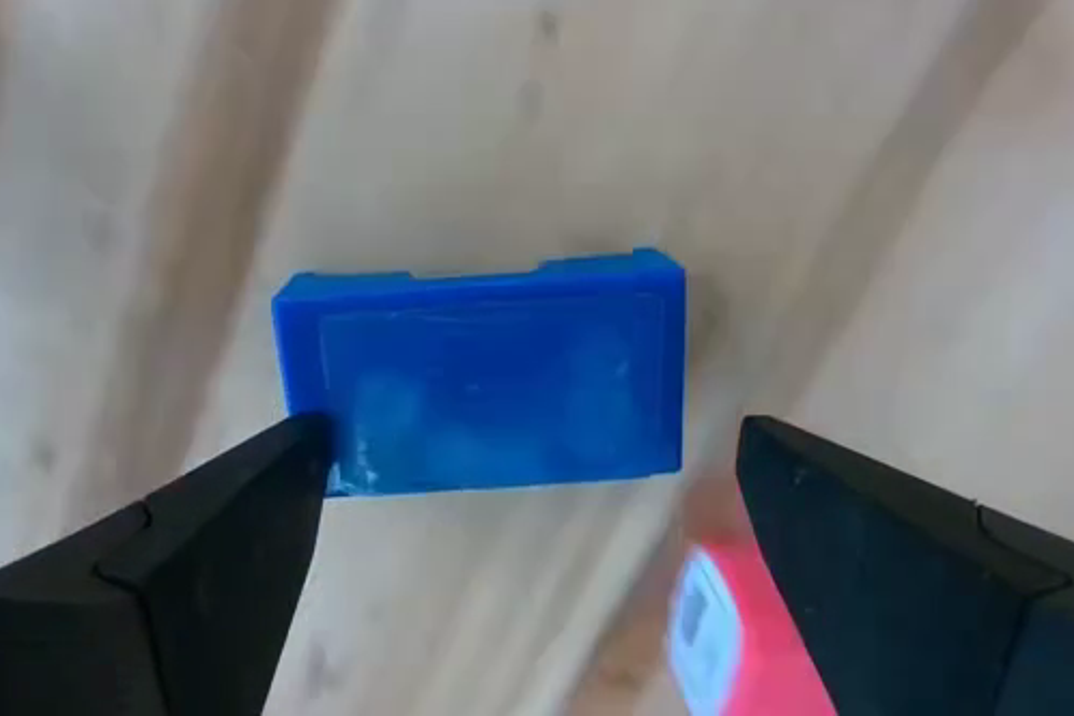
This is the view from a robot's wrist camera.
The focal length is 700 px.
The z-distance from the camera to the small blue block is 10.7cm.
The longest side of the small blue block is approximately 6.1cm.
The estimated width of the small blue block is 3.4cm.
